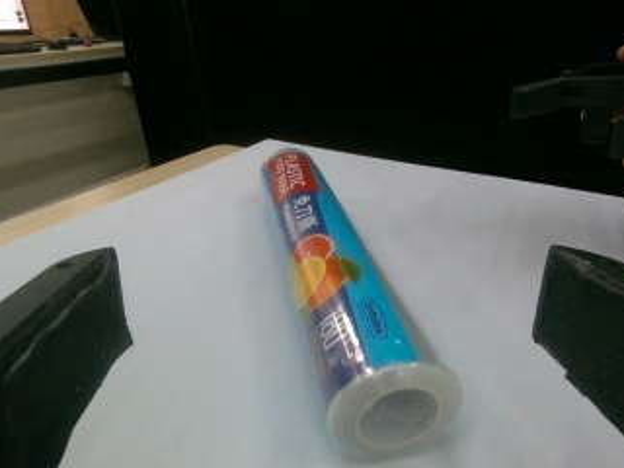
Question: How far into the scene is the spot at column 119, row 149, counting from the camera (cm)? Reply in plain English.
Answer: Maybe 162.6 cm.

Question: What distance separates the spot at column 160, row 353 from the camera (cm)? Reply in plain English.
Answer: Depth: 25.0 cm.

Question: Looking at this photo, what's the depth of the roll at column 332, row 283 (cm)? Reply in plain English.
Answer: That's 22.3 cm.

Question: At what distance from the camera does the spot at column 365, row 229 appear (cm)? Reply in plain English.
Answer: Roughly 39.6 cm from the viewpoint.

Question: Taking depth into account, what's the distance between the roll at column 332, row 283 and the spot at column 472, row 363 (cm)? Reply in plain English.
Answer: Around 10.1 cm, point to point.

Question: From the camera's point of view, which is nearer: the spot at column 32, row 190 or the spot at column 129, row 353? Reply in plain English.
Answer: The spot at column 129, row 353 is in front.

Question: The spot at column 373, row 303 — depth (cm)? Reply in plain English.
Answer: The spot at column 373, row 303 sits about 20.5 cm away.

